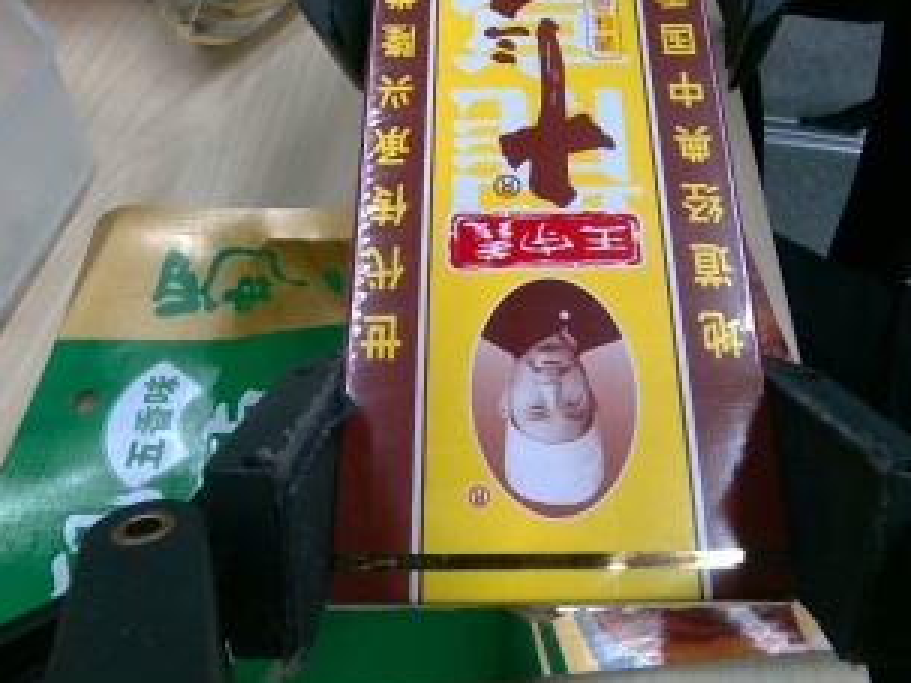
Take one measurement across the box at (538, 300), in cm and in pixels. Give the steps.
Actual span: about 5.6 cm
Edges: (353, 300), (750, 300)
Span in the image = 750 - 353 = 397 px
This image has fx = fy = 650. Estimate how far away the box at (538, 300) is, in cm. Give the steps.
Distance from the camera = focal length * actual span / span in the image = 650 * 5.6 / 397 = 9.2 cm
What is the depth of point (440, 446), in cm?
8.6
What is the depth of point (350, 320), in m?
0.09
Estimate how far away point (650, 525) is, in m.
0.08
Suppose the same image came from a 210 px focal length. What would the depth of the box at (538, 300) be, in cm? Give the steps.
Distance from the camera = focal length * actual span / span in the image = 210 * 5.6 / 397 = 3.0 cm
